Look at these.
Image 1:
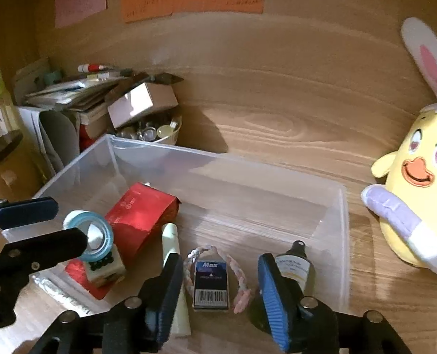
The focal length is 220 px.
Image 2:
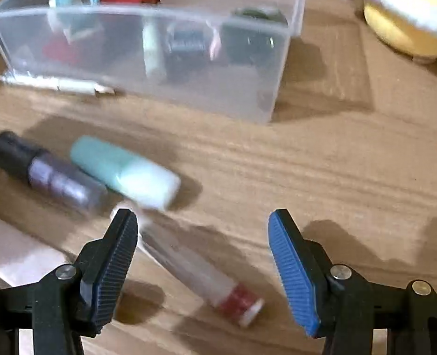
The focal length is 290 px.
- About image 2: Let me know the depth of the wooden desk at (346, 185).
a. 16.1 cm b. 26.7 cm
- a.
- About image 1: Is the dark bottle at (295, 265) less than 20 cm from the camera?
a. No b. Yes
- b.
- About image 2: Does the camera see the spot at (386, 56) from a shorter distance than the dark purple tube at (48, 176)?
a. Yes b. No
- b.
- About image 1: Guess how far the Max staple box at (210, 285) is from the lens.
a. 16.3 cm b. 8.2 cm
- a.
